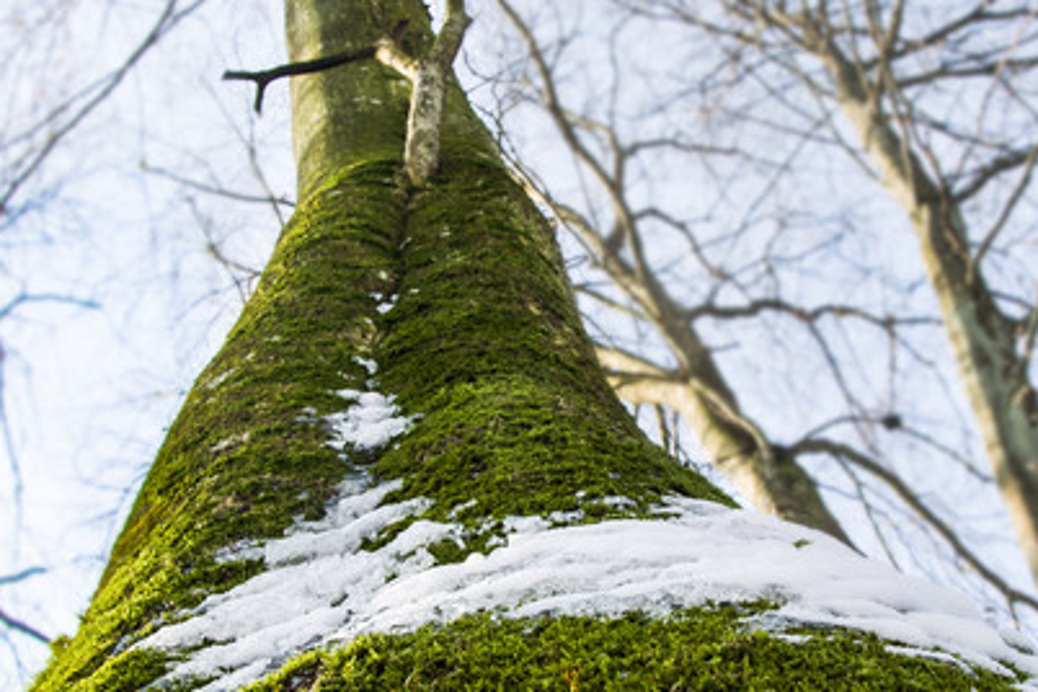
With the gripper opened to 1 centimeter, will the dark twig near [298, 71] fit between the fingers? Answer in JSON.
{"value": false}
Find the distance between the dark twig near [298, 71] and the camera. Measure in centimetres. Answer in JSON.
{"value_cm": 267}
